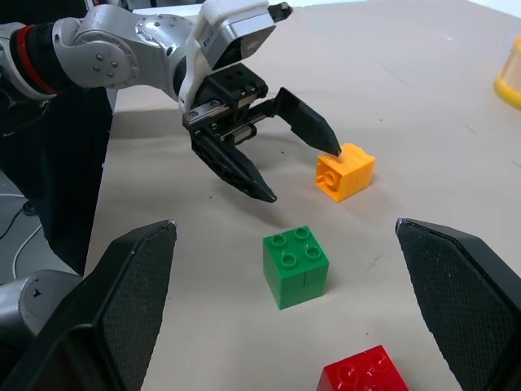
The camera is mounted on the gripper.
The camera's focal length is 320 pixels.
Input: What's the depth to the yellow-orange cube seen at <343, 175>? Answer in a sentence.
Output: From where the picture was taken, the yellow-orange cube seen at <343, 175> is about 25.5 cm away.
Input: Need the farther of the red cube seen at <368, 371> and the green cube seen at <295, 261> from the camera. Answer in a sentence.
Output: Of the pair the red cube seen at <368, 371> and the green cube seen at <295, 261>, the one farther out is the green cube.
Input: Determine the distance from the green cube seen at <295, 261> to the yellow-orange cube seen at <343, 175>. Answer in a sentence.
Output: distance from the green cube seen at <295, 261> to the yellow-orange cube seen at <343, 175> is roughly 9.8 cm
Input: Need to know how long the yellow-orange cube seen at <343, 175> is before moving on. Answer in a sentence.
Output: Judging from the image, the yellow-orange cube seen at <343, 175> is about 5.3 cm long.
